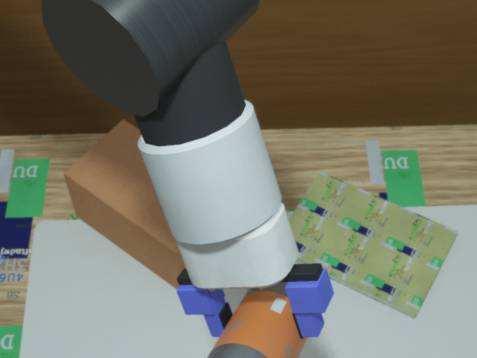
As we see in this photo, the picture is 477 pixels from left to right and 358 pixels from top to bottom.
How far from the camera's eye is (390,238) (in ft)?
3.289

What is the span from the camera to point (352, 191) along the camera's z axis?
1.040m

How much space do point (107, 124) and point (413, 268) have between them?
1.950ft

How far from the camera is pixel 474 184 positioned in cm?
105.7

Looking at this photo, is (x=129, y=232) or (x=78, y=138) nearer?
(x=129, y=232)

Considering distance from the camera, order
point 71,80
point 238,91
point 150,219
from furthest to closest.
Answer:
1. point 71,80
2. point 150,219
3. point 238,91

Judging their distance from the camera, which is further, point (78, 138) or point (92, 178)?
point (78, 138)

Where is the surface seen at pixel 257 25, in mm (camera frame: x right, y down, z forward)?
(26, -208, 1220)

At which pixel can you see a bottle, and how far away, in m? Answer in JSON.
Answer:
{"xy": [261, 327], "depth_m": 0.550}

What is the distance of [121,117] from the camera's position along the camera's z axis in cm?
137.5

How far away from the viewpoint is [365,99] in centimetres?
134.9

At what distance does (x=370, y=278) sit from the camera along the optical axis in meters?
0.974

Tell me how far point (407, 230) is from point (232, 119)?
55.1 cm

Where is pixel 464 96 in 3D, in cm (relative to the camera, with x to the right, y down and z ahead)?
(33.9, -12.3, 134.7)

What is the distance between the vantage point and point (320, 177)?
3.452 feet

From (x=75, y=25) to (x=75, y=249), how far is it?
579mm

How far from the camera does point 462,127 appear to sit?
110.6cm

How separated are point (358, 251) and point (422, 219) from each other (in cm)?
8.7
